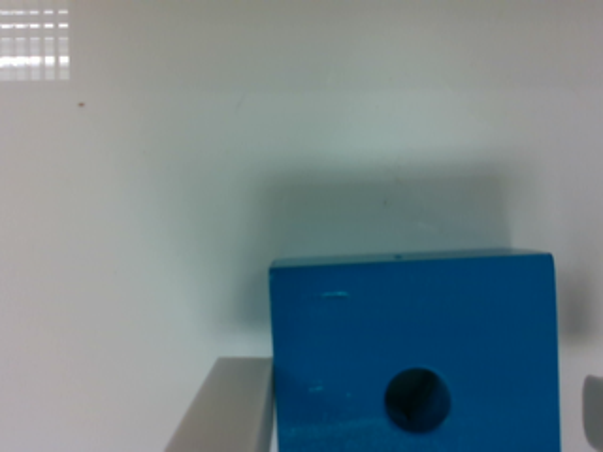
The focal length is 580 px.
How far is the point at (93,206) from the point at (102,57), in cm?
4.3 centimetres.
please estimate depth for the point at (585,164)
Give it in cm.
16.3 centimetres.
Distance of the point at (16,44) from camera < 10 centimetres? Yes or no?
No.
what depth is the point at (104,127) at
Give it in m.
0.167 metres.
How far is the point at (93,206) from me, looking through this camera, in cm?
16.7 centimetres.
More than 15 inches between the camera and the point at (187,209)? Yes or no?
No.
